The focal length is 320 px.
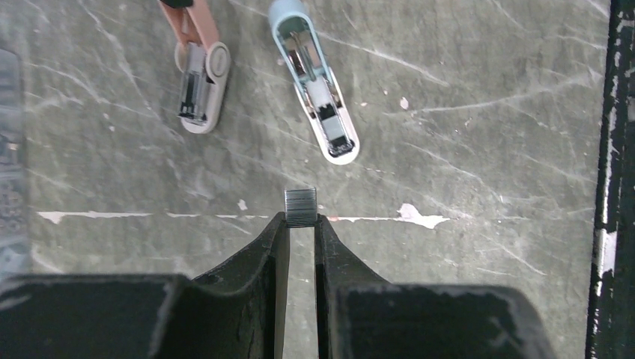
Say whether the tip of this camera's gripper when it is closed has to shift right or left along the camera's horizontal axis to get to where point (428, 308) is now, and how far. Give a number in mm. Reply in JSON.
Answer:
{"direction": "right", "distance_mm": 17}

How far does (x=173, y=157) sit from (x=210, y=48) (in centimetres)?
8.9

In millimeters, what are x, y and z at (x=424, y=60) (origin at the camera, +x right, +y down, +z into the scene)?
(76, -86, 228)

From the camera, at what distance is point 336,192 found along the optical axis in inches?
9.53

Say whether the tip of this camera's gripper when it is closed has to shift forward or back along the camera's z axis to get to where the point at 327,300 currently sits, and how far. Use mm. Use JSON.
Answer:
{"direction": "back", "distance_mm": 109}

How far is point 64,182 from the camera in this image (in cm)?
26.3

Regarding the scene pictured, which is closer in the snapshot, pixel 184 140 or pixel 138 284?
pixel 138 284

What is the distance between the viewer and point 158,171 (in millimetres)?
254

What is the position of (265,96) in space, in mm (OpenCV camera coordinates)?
(-38, -64, 241)

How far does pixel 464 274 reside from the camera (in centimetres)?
23.8

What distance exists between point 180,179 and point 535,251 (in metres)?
0.271

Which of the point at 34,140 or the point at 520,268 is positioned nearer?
the point at 520,268

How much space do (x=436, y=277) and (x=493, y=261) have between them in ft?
0.139

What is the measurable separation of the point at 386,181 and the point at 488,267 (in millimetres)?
98

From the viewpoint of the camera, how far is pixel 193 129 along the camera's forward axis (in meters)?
0.244

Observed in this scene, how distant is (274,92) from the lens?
240 mm

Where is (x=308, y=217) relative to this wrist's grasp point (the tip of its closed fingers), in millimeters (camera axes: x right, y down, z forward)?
(3, -3, -22)

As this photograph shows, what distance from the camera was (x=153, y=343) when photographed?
31mm

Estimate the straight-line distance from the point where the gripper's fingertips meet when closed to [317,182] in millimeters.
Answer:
95

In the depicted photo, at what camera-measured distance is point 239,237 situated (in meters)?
0.252

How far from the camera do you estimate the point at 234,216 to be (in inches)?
9.90

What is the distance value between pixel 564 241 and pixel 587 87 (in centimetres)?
10.8

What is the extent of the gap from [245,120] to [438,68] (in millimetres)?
145

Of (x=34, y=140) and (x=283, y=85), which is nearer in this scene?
(x=283, y=85)

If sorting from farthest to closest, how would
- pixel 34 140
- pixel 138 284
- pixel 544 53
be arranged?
pixel 34 140 > pixel 544 53 > pixel 138 284

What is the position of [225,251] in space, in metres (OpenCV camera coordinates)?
(-0.072, 0.055, 0.255)

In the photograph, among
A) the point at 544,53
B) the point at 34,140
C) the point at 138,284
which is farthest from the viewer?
the point at 34,140
